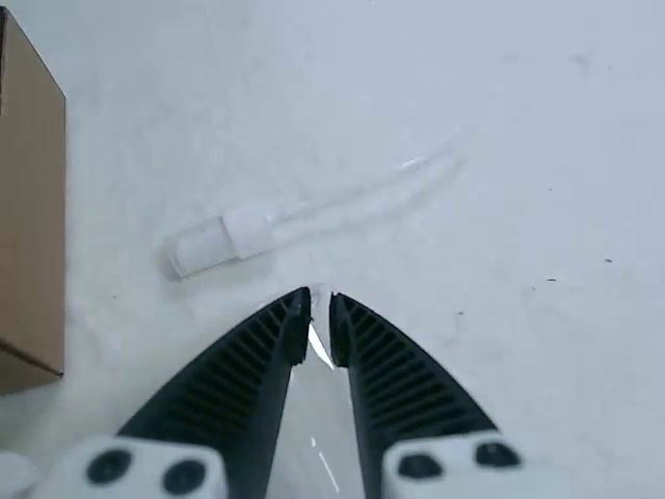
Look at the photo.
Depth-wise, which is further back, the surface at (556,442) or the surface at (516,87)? surface at (516,87)
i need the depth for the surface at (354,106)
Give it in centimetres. 23.9
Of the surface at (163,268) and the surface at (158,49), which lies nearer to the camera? surface at (163,268)
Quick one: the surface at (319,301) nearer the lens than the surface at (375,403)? No
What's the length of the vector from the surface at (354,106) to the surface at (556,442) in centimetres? 17.2
